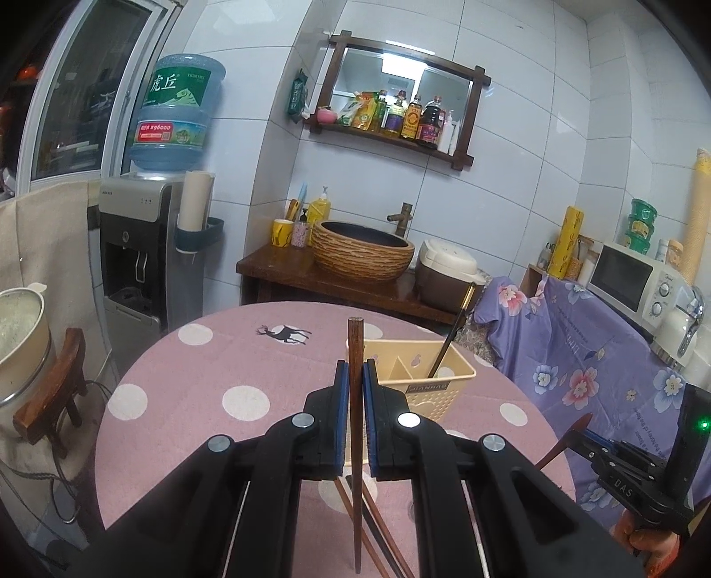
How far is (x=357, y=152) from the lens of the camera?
1.111 meters

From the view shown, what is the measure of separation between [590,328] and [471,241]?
0.710m

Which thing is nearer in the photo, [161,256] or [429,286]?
[161,256]

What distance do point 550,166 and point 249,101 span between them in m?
1.425

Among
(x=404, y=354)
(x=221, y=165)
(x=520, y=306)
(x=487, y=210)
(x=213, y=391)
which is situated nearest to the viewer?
(x=404, y=354)

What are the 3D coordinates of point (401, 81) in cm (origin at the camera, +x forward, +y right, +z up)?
(95.7, 21.0, 100.8)

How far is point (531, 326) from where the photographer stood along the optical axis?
852 millimetres

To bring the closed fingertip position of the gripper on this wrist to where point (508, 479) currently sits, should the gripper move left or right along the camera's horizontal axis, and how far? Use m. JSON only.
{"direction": "right", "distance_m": 0.036}

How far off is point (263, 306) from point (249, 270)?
0.287 metres

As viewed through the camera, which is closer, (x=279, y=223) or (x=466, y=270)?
(x=466, y=270)

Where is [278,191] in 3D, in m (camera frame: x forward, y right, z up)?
(1.063, -0.330, 0.451)

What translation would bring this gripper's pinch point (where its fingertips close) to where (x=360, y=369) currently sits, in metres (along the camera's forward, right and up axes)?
(-0.017, 0.002, 0.004)

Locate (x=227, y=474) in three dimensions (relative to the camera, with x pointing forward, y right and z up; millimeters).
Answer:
(52, -32, -43)

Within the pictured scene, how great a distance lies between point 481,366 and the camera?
0.604m

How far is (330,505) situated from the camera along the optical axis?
24.3cm

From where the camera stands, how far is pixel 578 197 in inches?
41.95

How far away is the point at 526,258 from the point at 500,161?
532 mm

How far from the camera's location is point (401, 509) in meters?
0.252

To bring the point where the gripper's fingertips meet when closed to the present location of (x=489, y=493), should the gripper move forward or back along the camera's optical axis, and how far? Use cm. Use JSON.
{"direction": "back", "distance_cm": 8.4}

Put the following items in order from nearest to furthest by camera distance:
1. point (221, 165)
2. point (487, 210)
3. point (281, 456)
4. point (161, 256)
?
point (281, 456), point (161, 256), point (221, 165), point (487, 210)

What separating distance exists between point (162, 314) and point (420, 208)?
1.138 meters

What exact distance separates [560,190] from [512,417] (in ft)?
4.291

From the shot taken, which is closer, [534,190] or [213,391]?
[213,391]

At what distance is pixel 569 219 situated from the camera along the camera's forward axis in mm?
960

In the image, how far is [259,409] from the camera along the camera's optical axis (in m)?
0.351

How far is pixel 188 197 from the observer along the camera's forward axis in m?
0.607

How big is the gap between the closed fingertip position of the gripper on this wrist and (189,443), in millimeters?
283
